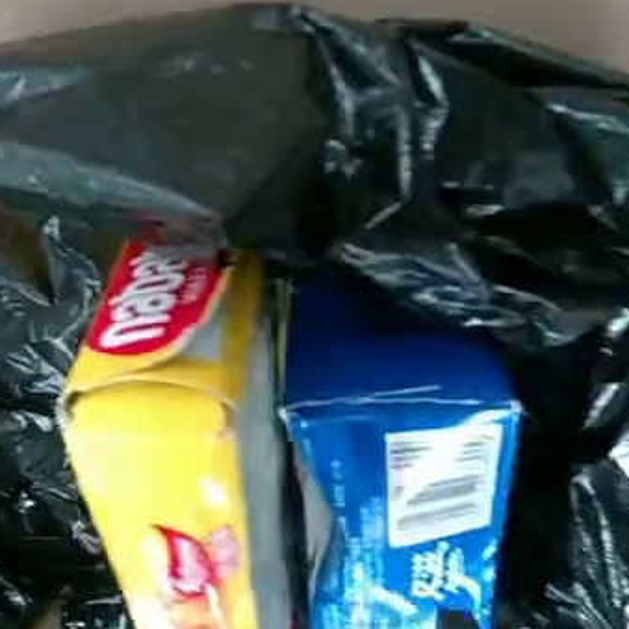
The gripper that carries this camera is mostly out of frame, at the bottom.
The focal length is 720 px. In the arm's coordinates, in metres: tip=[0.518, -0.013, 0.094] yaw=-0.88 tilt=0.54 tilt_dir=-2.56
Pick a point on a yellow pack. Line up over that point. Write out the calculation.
Yellow pack: at (177, 568)
Where the gripper would land: (252, 613)
Gap right in the image ~ -0.014 m
Gap up in the image ~ 0.018 m
Image right, in the arm's axes = (cos(yaw), sin(yaw)) = (cos(-0.88), sin(-0.88)) = (0.637, -0.771)
Image up, in the arm's axes = (-sin(yaw), cos(yaw)) = (0.771, 0.637)
Move = gap right * image right + gap up * image up = -0.014 * (0.637, -0.771) + 0.018 * (0.771, 0.637) = (0.005, 0.022) m
Goal = tip + move = (0.518, -0.013) + (0.005, 0.022) = (0.523, 0.009) m
Length of the move = sqrt(0.005**2 + 0.022**2) = 0.023 m
Lined up to begin with (within 0.02 m)? 0.023 >= 0.02, so no
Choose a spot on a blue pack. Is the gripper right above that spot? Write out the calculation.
Blue pack: at (409, 531)
Where the gripper would land: (252, 613)
Gap right in the image ~ 0.036 m
Gap up in the image ~ -0.002 m
Image right, in the arm's axes = (cos(yaw), sin(yaw)) = (cos(-0.88), sin(-0.88)) = (0.637, -0.771)
Image up, in the arm's axes = (-sin(yaw), cos(yaw)) = (0.771, 0.637)
Move = gap right * image right + gap up * image up = 0.036 * (0.637, -0.771) + (-0.002) * (0.771, 0.637) = (0.021, -0.029) m
Goal = tip + move = (0.518, -0.013) + (0.021, -0.029) = (0.539, -0.042) m
Length of the move = sqrt(0.021**2 + (-0.029)**2) = 0.036 m
Lined up (within 0.02 m)? 0.036 >= 0.02, so no
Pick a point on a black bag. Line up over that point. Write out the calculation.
Black bag: at (620, 253)
Where the gripper would land: (252, 613)
Gap right in the image ~ 0.078 m
Gap up in the image ~ 0.063 m
Image right, in the arm's axes = (cos(yaw), sin(yaw)) = (cos(-0.88), sin(-0.88)) = (0.637, -0.771)
Image up, in the arm's axes = (-sin(yaw), cos(yaw)) = (0.771, 0.637)
Move = gap right * image right + gap up * image up = 0.078 * (0.637, -0.771) + 0.063 * (0.771, 0.637) = (0.098, -0.020) m
Goal = tip + move = (0.518, -0.013) + (0.098, -0.020) = (0.616, -0.033) m
Length of the move = sqrt(0.098**2 + (-0.020)**2) = 0.100 m
Lined up to begin with (within 0.02 m)? 0.100 >= 0.02, so no
